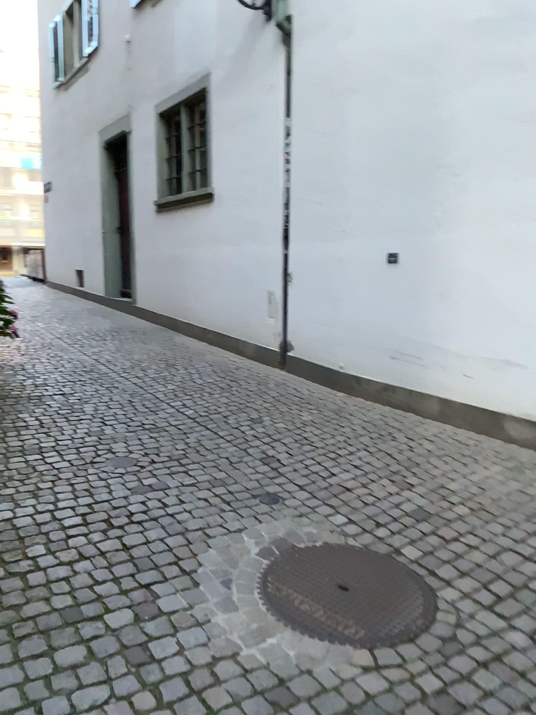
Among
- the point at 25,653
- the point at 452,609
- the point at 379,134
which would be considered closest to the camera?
the point at 25,653

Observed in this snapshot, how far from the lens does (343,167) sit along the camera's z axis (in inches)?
196

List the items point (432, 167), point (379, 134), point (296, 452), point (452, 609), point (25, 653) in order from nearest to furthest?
point (25, 653), point (452, 609), point (296, 452), point (432, 167), point (379, 134)

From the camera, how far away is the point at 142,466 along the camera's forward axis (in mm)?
3582

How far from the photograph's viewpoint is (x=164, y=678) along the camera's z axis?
1.89 metres

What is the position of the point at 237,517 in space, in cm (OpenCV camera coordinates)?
(-15, 85, 303)

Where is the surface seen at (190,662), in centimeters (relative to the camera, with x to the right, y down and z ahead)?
(-26, 104, 197)

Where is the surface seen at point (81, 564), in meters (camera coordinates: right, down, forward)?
(-0.78, 0.90, 2.50)

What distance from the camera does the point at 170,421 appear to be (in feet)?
14.6

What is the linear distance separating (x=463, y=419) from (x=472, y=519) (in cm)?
136

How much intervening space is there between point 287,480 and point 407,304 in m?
1.87

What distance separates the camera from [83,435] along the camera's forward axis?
4055 mm

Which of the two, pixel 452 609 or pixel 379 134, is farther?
pixel 379 134

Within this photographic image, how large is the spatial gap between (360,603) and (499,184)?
2.88m

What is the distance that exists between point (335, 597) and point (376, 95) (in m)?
3.80

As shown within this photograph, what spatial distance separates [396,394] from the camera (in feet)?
15.8

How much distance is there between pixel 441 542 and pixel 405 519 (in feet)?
0.81

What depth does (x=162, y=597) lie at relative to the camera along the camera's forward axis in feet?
7.58

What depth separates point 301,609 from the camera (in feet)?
7.58

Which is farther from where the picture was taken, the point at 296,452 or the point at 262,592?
the point at 296,452

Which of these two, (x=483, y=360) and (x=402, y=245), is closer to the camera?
(x=483, y=360)

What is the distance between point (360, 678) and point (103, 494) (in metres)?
1.71

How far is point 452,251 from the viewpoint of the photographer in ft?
14.0
